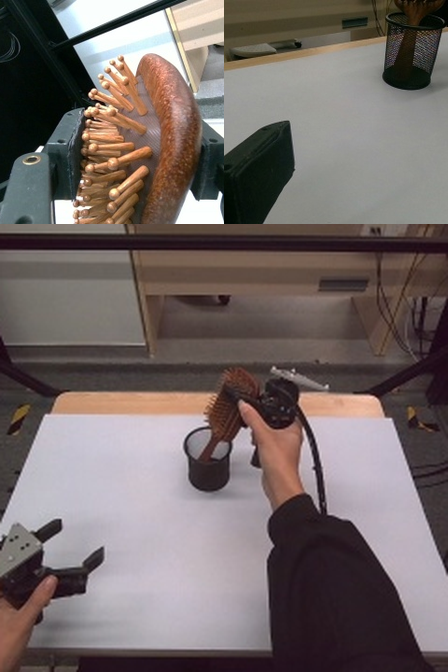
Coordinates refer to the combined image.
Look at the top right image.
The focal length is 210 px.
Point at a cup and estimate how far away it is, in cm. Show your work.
Pixel: (413, 50)
Endpoints: (410, 89), (414, 27)
Size in the image = sqrt((414 - 410)^2 + (89 - 27)^2) = 62 px
Real size ≈ 9.4 cm
Distance from the camera = focal length * real size / size in the image = 210 * 9.4 / 62 = 31.8 cm
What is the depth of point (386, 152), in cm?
22.9
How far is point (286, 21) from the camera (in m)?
1.323
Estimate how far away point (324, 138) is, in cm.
24.2
